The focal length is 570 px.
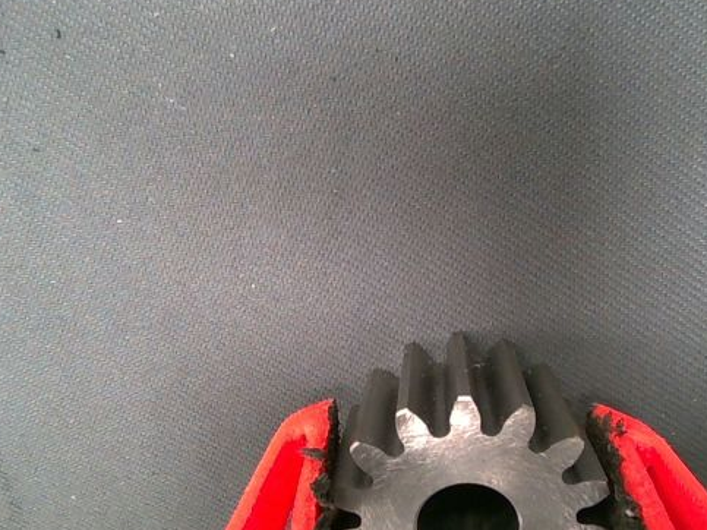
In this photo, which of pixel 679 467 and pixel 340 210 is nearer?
pixel 679 467

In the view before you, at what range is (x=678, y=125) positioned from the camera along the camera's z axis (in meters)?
0.087

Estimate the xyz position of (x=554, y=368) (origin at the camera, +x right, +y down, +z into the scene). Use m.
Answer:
(0.036, 0.019, 0.099)

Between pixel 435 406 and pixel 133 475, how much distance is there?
71 mm

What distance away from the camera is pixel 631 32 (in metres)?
0.085

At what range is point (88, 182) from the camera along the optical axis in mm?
103

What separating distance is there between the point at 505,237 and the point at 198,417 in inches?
2.65

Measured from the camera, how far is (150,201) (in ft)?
0.335

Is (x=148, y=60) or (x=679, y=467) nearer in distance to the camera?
(x=679, y=467)

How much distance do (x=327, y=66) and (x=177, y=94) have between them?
2.5 cm

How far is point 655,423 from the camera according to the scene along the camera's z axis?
10.0 centimetres

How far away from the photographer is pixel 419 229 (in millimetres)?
97

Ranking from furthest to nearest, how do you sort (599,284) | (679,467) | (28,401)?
1. (28,401)
2. (599,284)
3. (679,467)

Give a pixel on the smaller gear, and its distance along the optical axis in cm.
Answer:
(470, 526), 8.1 cm

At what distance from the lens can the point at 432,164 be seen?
0.094 metres

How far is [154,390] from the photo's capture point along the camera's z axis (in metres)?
0.112

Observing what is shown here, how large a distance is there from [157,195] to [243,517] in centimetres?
5.7

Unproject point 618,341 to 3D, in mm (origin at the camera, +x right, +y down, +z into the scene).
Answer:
(47, 14, 97)
